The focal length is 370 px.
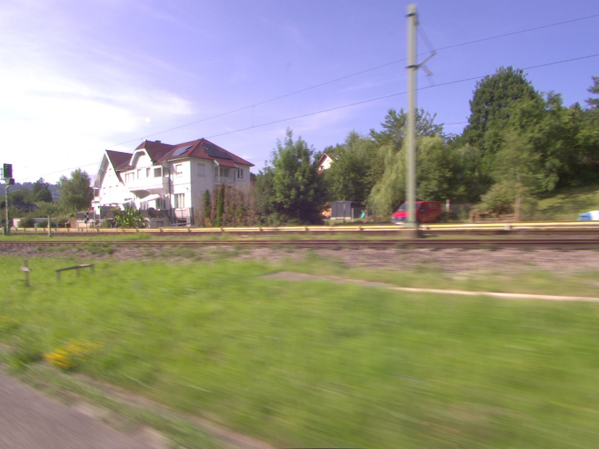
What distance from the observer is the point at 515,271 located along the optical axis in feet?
21.5

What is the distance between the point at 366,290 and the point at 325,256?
3370 mm

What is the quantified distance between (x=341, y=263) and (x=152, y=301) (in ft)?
13.2

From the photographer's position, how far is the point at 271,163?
1216 inches

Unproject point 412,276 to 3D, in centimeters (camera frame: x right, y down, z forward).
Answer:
(215, 95, 682)

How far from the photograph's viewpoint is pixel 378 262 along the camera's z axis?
810 cm

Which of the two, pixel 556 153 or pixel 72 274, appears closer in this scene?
pixel 72 274

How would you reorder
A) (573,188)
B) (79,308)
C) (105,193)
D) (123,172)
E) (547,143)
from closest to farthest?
(79,308)
(547,143)
(573,188)
(123,172)
(105,193)

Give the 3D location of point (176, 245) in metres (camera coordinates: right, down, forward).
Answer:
(-4.39, 0.72, 13.42)

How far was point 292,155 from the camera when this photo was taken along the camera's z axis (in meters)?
31.0

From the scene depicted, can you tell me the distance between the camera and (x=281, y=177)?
1136 inches

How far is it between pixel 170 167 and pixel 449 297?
159 ft

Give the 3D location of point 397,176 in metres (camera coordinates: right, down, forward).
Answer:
(8.98, -4.26, 33.21)

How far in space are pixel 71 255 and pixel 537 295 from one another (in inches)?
579

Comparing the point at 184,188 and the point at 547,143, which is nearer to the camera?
the point at 547,143

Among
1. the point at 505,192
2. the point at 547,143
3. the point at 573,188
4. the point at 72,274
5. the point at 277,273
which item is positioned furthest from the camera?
the point at 573,188

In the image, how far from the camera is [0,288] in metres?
8.43

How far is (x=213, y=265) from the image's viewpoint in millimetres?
9088

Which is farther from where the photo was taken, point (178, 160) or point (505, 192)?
point (178, 160)

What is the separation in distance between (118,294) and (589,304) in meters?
7.56

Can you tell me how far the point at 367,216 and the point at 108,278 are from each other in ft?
102

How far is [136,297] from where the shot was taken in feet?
21.0

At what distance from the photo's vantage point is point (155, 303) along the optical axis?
233 inches
